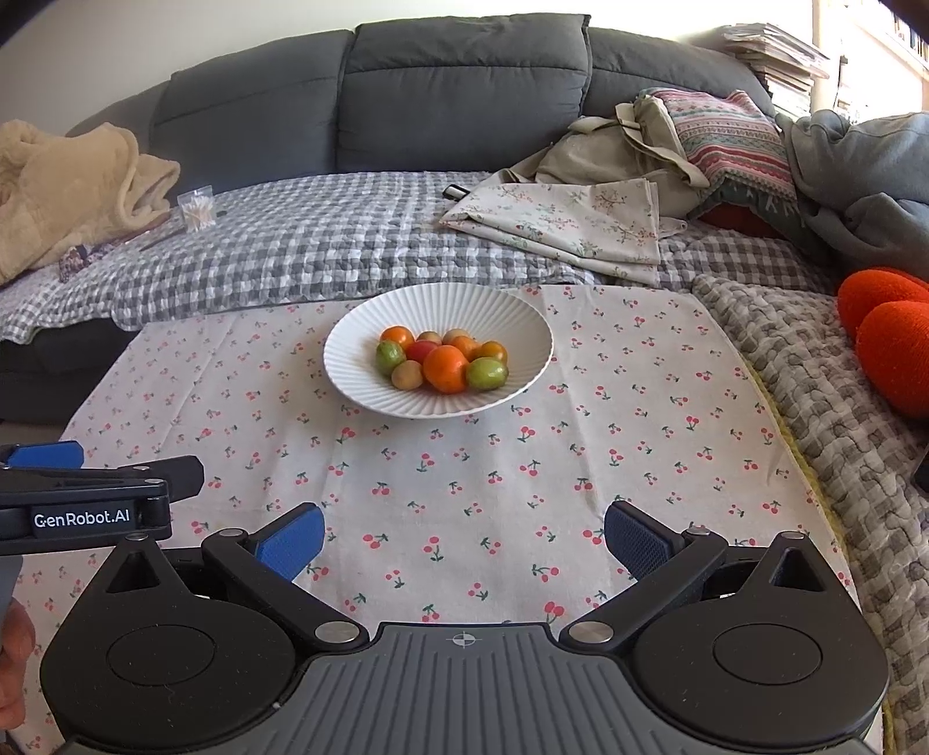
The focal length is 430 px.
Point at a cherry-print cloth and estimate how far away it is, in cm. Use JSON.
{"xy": [475, 517], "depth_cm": 30.3}
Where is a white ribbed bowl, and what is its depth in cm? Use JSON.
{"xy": [488, 313], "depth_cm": 45.9}
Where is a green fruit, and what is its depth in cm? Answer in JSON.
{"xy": [488, 373], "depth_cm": 35.5}
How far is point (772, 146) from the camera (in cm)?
51.1
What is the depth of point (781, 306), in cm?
40.8
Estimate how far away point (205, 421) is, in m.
0.39
